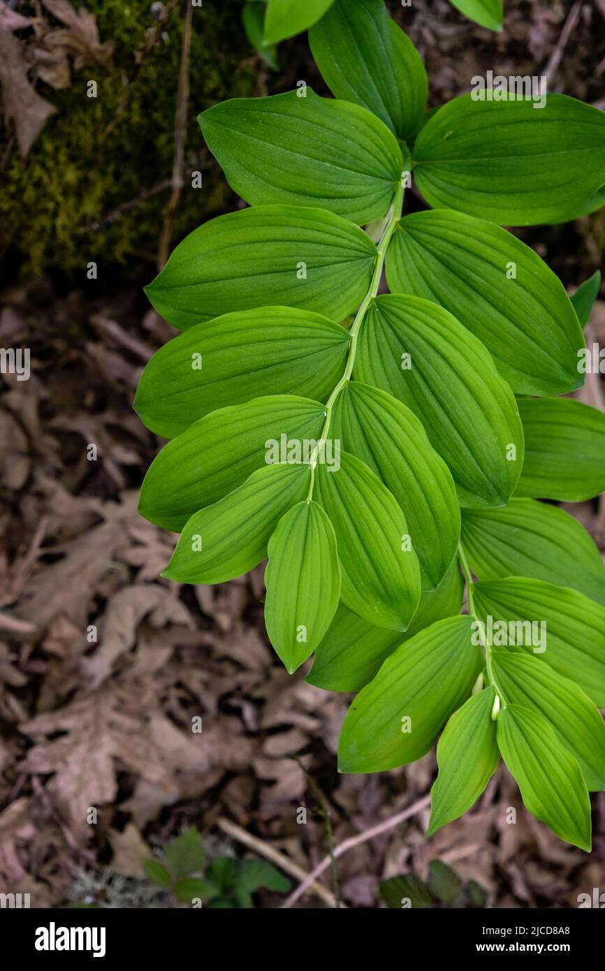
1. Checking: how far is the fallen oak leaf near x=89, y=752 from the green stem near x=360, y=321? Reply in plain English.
The fallen oak leaf near x=89, y=752 and the green stem near x=360, y=321 are 13 inches apart.
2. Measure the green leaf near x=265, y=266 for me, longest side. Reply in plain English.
Taking its longest dimension, the green leaf near x=265, y=266 measures about 4 inches.
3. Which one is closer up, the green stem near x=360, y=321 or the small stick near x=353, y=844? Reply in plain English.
The green stem near x=360, y=321 and the small stick near x=353, y=844 differ in depth, and the closer of them is the green stem.
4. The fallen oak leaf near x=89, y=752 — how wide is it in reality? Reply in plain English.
The fallen oak leaf near x=89, y=752 is approximately 3 inches in width.
